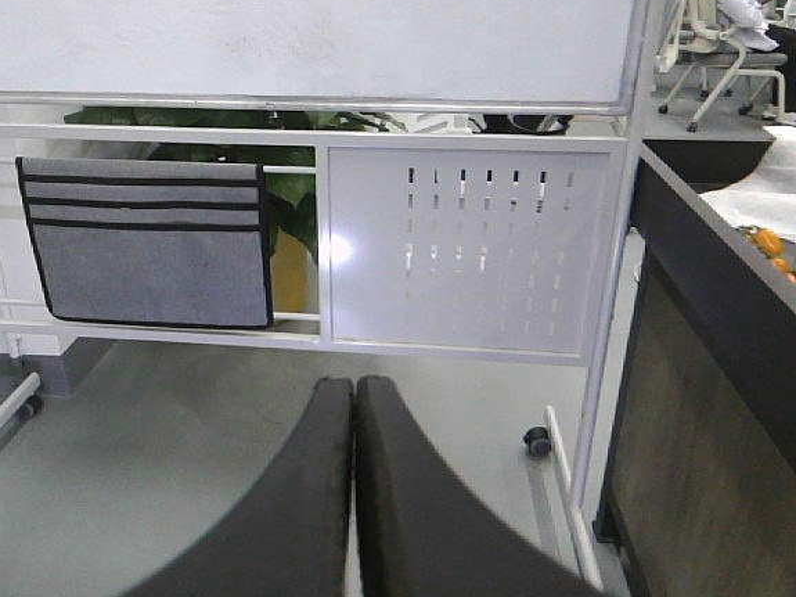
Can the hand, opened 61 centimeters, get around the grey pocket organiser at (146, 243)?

Yep

